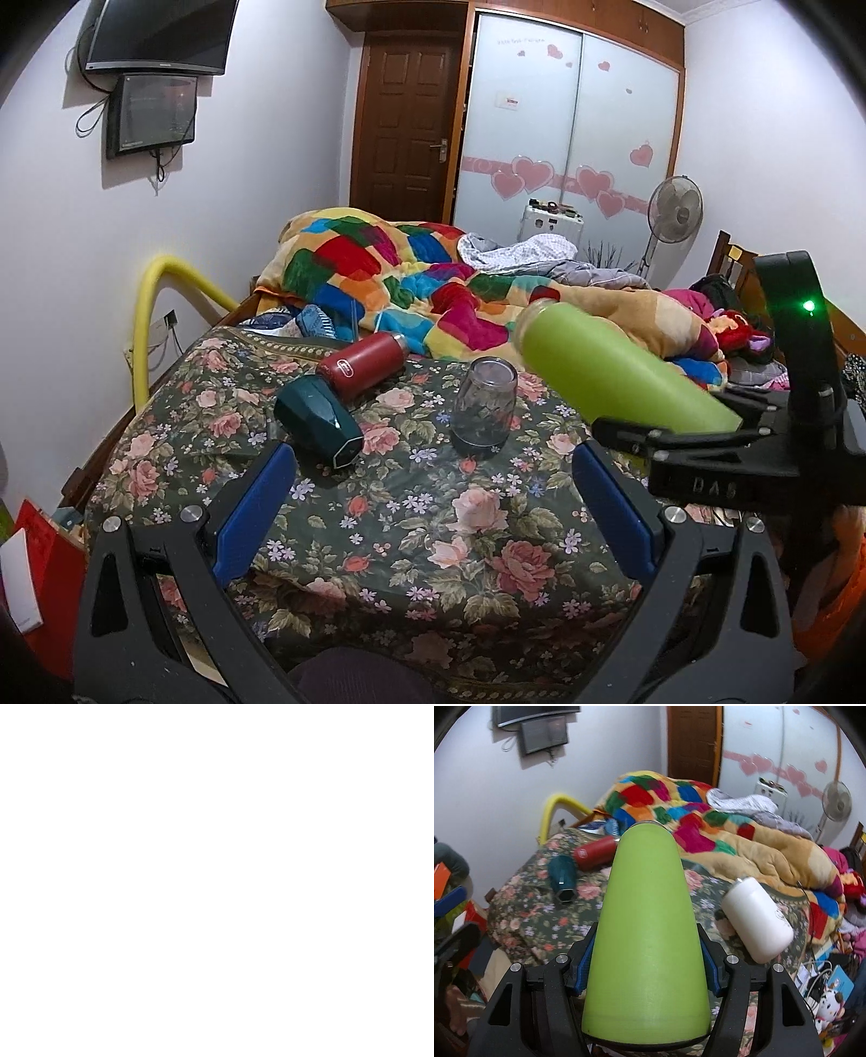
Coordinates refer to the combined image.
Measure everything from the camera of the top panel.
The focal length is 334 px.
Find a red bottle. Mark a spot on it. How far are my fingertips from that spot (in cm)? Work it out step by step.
Where the fingertips would meet: pixel (433, 435), depth ≈ 13.1 cm
Red bottle: pixel (361, 365), depth ≈ 40.0 cm
Ahead = object depth - fingertip depth = 40.0 - 13.1 = 26.9 cm
Right of the fingertips ≈ -8.7 cm
Down from the fingertips ≈ -1.4 cm
Straight-line distance = √(ahead² + right² + down²) = √(26.9² + (-8.7)² + (-1.4)²) = 28.3 cm
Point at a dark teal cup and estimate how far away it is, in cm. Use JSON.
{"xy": [321, 423], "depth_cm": 30.9}
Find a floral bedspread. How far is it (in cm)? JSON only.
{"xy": [433, 542], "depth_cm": 27.3}
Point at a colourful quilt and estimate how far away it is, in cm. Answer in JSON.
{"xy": [410, 281], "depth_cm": 93.7}
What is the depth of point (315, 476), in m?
0.320
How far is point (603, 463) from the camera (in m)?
0.092
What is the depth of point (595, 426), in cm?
18.1
